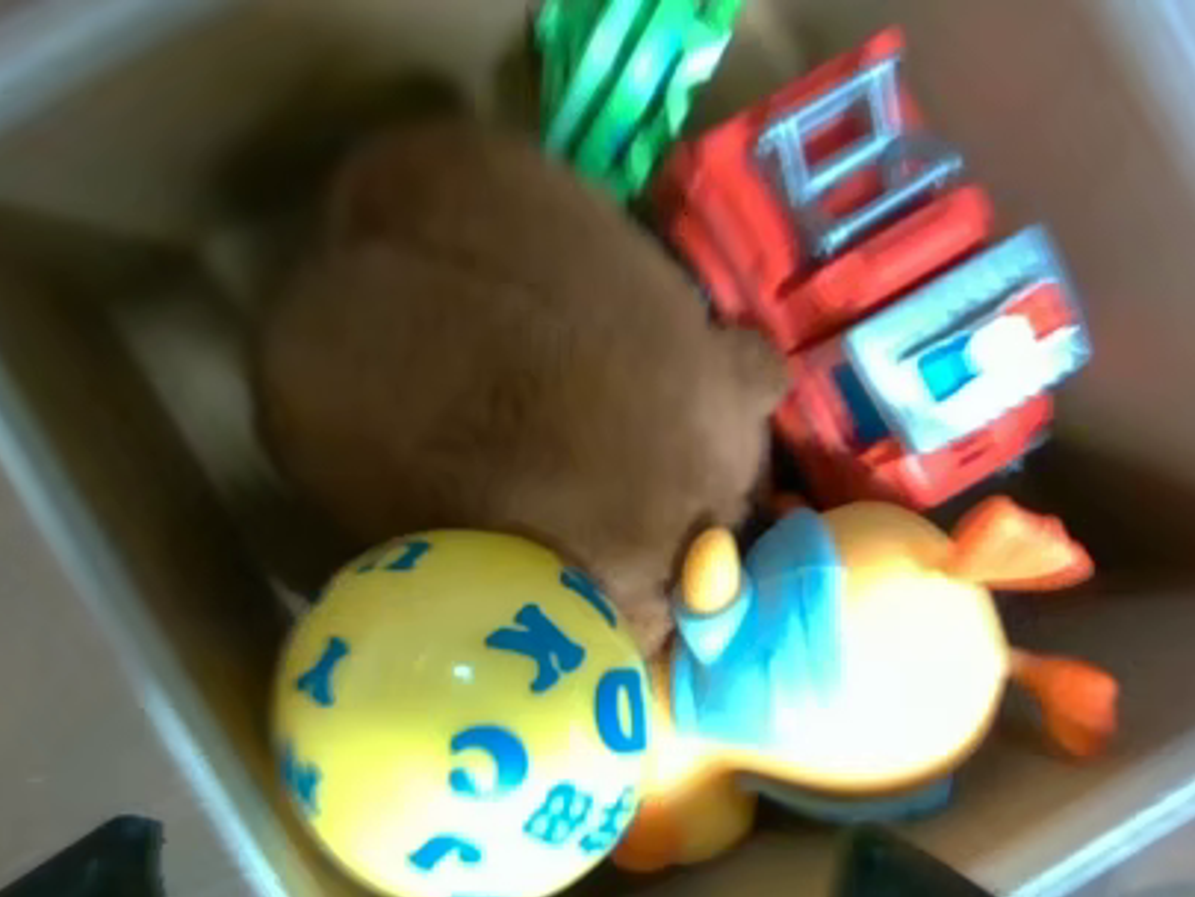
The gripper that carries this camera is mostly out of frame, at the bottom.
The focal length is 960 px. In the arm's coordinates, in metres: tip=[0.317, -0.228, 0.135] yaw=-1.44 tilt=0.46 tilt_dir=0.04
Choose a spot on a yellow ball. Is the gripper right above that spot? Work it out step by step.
Yellow ball: pixel (461, 724)
Going straight down, the gripper lands at: (464, 765)
Gap right in the image ≈ 0.000 m
Gap up in the image ≈ 0.005 m
Image right, in the arm's axes = (cos(yaw), sin(yaw)) = (cos(-1.44), sin(-1.44)) = (0.130, -0.991)
Image up, in the arm's axes = (-sin(yaw), cos(yaw)) = (0.991, 0.130)
Move = gap right × image right + gap up × image up = 0.000 × (0.130, -0.991) + 0.005 × (0.991, 0.130) = (0.005, 0.001) m
Target = tip + move = (0.317, -0.228) + (0.005, 0.001) = (0.322, -0.227) m
Length of the move = √(0.005² + 0.001²) = 0.005 m
Lined up (within 0.02 m)? 0.005 < 0.02, so yes
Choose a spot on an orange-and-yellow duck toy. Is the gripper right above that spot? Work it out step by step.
Orange-and-yellow duck toy: pixel (860, 665)
Going straight down, the gripper lands at: (464, 765)
Gap right in the image ≈ 0.067 m
Gap up in the image ≈ 0.011 m
Image right, in the arm's axes = (cos(yaw), sin(yaw)) = (cos(-1.44), sin(-1.44)) = (0.130, -0.991)
Image up, in the arm's axes = (-sin(yaw), cos(yaw)) = (0.991, 0.130)
Move = gap right × image right + gap up × image up = 0.067 × (0.130, -0.991) + 0.011 × (0.991, 0.130) = (0.020, -0.065) m
Target = tip + move = (0.317, -0.228) + (0.020, -0.065) = (0.337, -0.293) m
Length of the move = √(0.020² + (-0.065)²) = 0.068 m
Lined up (within 0.02 m)? 0.068 ≥ 0.02, so no
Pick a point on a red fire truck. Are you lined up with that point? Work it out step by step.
Red fire truck: pixel (889, 269)
Going straight down, the gripper lands at: (464, 765)
Gap right in the image ≈ 0.076 m
Gap up in the image ≈ 0.082 m
Image right, in the arm's axes = (cos(yaw), sin(yaw)) = (cos(-1.44), sin(-1.44)) = (0.130, -0.991)
Image up, in the arm's axes = (-sin(yaw), cos(yaw)) = (0.991, 0.130)
Move = gap right × image right + gap up × image up = 0.076 × (0.130, -0.991) + 0.082 × (0.991, 0.130) = (0.091, -0.065) m
Target = tip + move = (0.317, -0.228) + (0.091, -0.065) = (0.408, -0.293) m
Length of the move = √(0.091² + (-0.065)²) = 0.112 m
Lined up (within 0.02 m)? 0.112 ≥ 0.02, so no
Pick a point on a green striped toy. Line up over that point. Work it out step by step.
Green striped toy: pixel (624, 63)
Going straight down, the gripper lands at: (464, 765)
Gap right in the image ≈ 0.031 m
Gap up in the image ≈ 0.127 m
Image right, in the arm's axes = (cos(yaw), sin(yaw)) = (cos(-1.44), sin(-1.44)) = (0.130, -0.991)
Image up, in the arm's axes = (-sin(yaw), cos(yaw)) = (0.991, 0.130)
Move = gap right × image right + gap up × image up = 0.031 × (0.130, -0.991) + 0.127 × (0.991, 0.130) = (0.130, -0.014) m
Target = tip + move = (0.317, -0.228) + (0.130, -0.014) = (0.447, -0.242) m
Length of the move = √(0.130² + (-0.014)²) = 0.131 m
Lined up before moving (within 0.02 m)? 0.131 ≥ 0.02, so no
